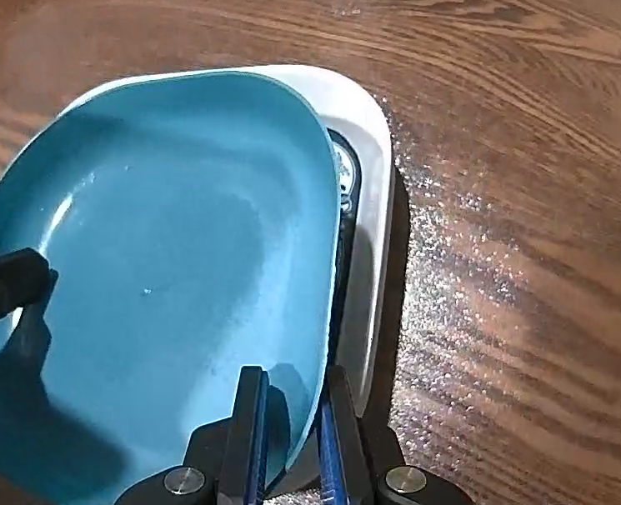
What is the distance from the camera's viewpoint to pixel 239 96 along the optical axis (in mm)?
151

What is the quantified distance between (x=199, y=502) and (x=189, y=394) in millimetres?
58

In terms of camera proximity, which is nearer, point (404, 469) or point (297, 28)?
point (404, 469)

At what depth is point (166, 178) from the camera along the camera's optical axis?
0.16m

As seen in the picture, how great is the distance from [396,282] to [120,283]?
86 mm

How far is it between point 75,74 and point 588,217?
9.95 inches

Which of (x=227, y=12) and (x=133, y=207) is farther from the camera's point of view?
(x=227, y=12)

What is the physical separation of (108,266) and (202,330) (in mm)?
41

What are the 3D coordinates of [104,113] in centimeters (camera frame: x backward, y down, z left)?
(-16.5, -4.9, 7.2)

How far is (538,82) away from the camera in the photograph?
18.4 cm

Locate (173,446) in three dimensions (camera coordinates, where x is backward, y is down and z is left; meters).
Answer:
(-0.123, 0.050, 0.035)

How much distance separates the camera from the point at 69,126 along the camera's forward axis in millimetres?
164

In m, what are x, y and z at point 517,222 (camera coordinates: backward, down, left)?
(-0.163, -0.010, -0.069)

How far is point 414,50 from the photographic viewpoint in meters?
0.20

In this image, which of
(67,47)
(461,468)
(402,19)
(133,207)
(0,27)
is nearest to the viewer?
(461,468)

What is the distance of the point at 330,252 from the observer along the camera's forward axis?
125 mm

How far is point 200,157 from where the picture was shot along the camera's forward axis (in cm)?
16.0

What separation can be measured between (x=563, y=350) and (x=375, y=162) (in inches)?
3.22

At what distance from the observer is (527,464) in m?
0.13

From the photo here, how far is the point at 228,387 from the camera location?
0.13 m

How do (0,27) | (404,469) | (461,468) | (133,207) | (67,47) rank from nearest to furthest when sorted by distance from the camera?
(404,469), (461,468), (133,207), (67,47), (0,27)

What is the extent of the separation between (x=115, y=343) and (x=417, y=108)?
13.7cm

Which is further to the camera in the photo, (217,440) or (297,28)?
(297,28)
